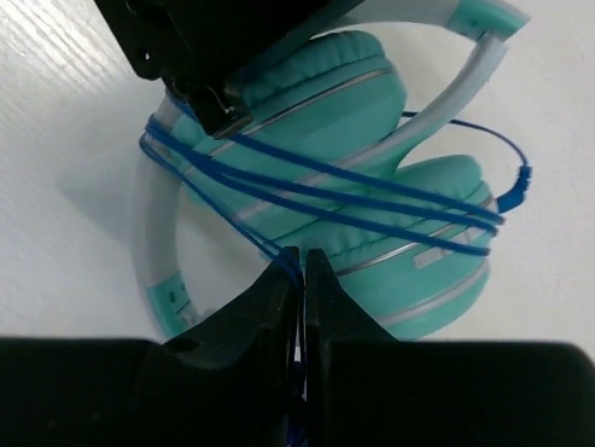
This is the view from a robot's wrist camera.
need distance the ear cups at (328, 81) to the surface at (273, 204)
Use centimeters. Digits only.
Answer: 4.2
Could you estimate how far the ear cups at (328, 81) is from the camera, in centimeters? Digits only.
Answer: 14.3
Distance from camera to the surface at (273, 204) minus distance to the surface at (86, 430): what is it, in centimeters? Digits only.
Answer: 12.1
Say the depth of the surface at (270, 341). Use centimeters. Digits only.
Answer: 8.1
